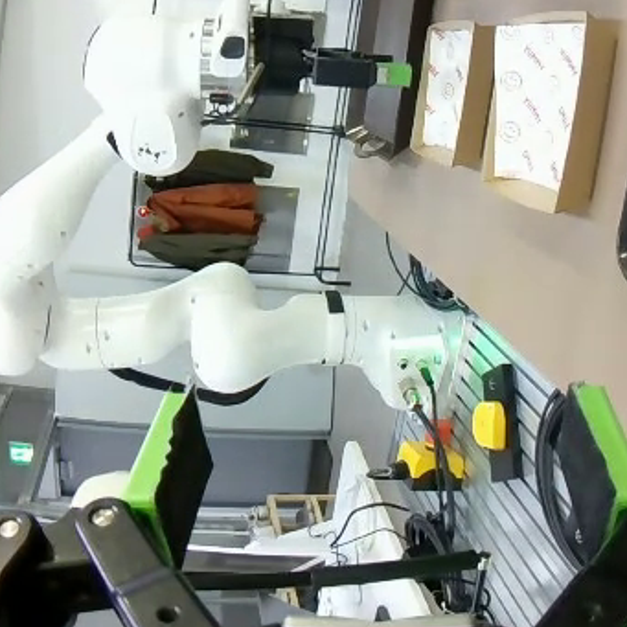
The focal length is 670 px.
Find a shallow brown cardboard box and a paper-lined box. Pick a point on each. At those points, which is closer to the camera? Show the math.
Shallow brown cardboard box: at (572, 197), depth ~ 46.7 cm
Paper-lined box: at (458, 54), depth ~ 66.0 cm
Depths: 46.7 < 66.0
Closer: shallow brown cardboard box
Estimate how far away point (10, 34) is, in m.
3.924
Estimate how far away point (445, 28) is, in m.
0.700
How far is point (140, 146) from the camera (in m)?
0.674
